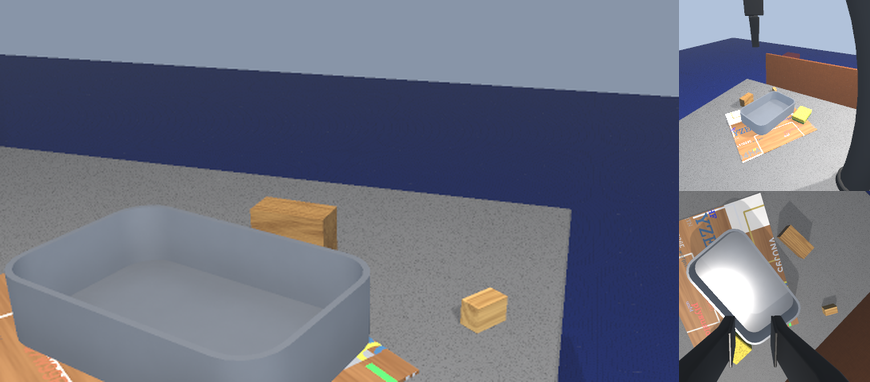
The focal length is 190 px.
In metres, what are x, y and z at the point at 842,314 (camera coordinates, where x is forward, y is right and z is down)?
(0.499, 0.167, 0.068)

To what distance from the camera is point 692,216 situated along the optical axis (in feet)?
1.281

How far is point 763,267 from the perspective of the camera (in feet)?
1.431

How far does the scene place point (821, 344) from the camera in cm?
93.4

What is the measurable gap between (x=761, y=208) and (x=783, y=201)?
0.164 feet

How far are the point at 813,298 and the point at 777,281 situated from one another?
10.2 centimetres

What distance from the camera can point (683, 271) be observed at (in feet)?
1.365

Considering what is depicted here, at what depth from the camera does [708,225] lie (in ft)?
1.311

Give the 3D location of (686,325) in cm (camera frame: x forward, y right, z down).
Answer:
(44.9, -21.3, 9.4)

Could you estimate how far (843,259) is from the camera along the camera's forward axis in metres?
0.463

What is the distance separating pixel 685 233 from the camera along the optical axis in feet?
1.302

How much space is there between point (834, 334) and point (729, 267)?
0.663 meters

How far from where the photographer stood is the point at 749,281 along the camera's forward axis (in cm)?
44.0

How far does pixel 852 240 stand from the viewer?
1.490 ft

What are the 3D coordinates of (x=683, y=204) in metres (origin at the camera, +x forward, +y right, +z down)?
(0.384, -0.190, -0.171)
